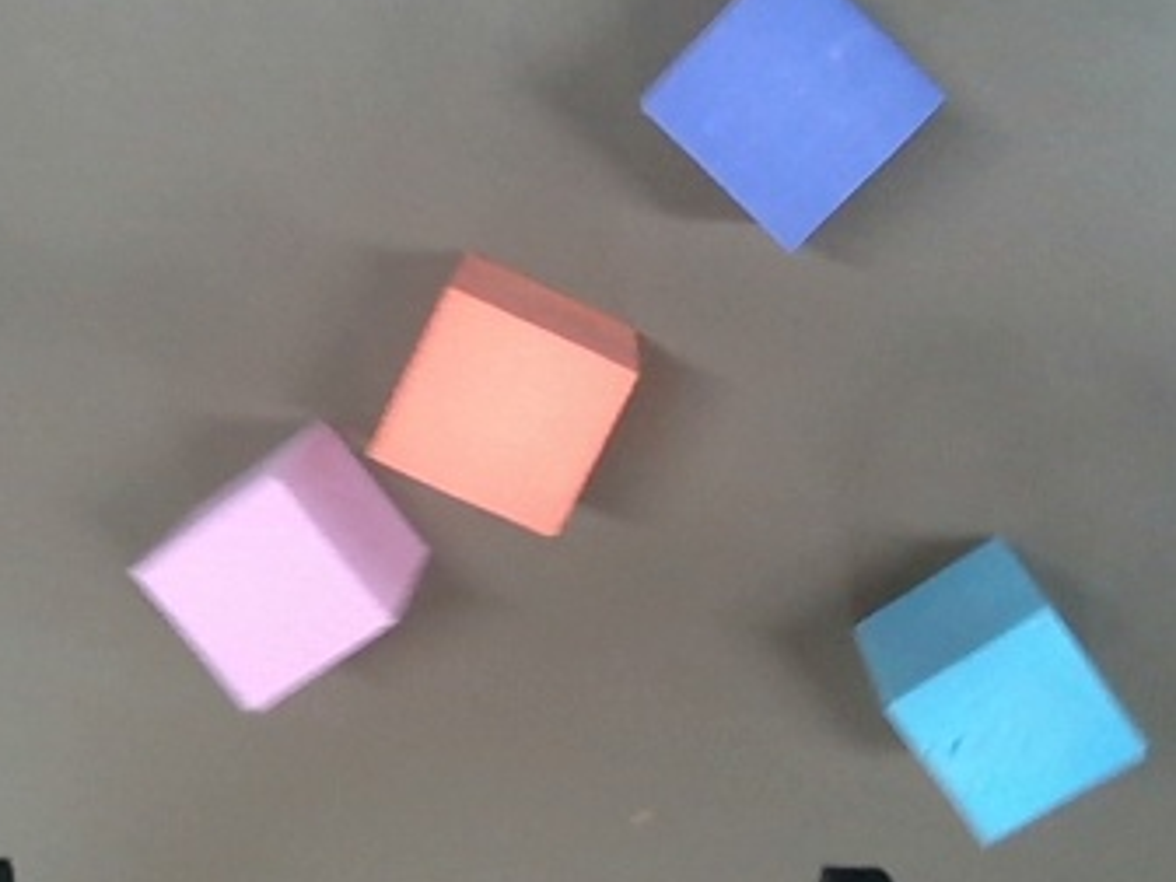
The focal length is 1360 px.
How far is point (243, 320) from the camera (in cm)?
47.3
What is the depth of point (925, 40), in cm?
42.6
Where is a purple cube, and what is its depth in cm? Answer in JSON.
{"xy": [789, 99], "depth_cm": 37.8}
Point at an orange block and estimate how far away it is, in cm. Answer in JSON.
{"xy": [509, 397], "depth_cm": 40.9}
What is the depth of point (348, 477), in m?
0.466
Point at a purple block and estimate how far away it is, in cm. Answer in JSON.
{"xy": [292, 568], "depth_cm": 42.9}
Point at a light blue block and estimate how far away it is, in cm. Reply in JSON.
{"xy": [992, 691], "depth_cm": 41.9}
